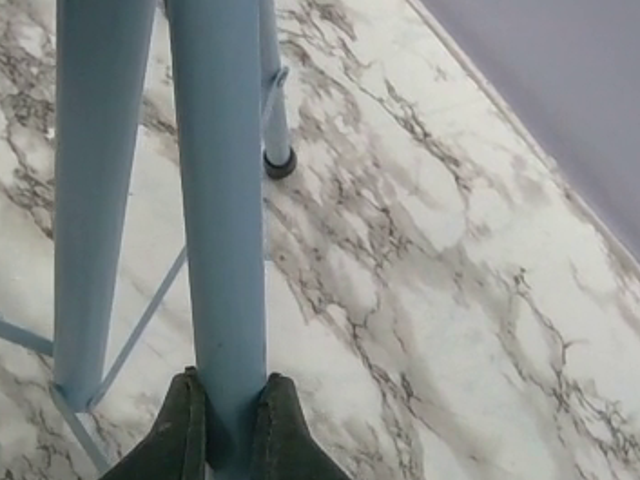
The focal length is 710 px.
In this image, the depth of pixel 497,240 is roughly 45.4 cm.
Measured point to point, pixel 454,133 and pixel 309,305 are 18.9 cm apart.
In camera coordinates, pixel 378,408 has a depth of 35.7 cm.
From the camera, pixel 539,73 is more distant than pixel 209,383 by 39.7 cm.
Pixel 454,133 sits 50.2 cm from the camera.
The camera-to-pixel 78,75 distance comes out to 13.7 cm.
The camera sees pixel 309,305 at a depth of 38.0 cm.
